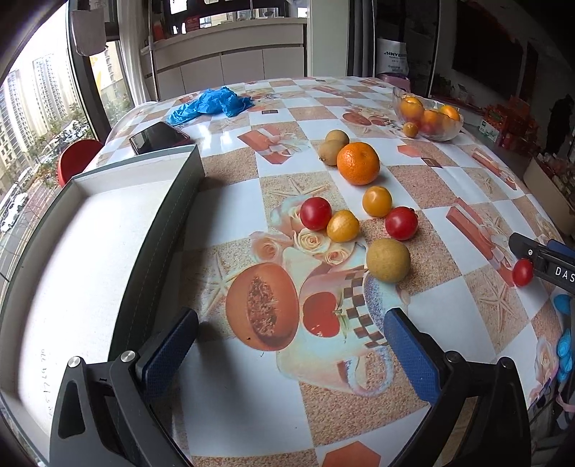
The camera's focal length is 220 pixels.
[request] Give me the range from the camera to the brown round fruit near (389, 259). Round it.
[reply] About 4 inches
[request] Please determine how far apart the point at (216, 358) and the phone near (157, 138) are. Round it.
[reply] About 12 inches
[request] what is distance of the phone near (157, 138) to the camera
Round it.
[reply] About 10 inches
